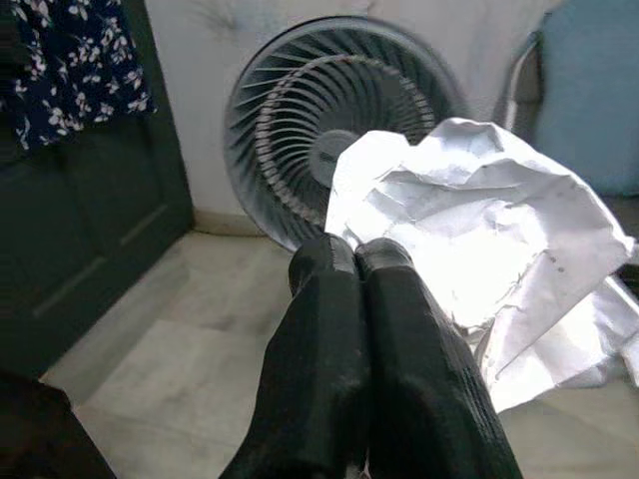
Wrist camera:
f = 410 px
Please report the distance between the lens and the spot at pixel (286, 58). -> About 38.4 centimetres.
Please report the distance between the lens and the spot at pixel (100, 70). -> About 94.2 centimetres.
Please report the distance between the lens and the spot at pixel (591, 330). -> About 11.0 centimetres.
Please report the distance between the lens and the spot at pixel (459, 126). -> About 12.5 centimetres.
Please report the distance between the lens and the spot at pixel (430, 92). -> About 37.8 centimetres.
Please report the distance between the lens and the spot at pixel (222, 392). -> About 90.5 centimetres.
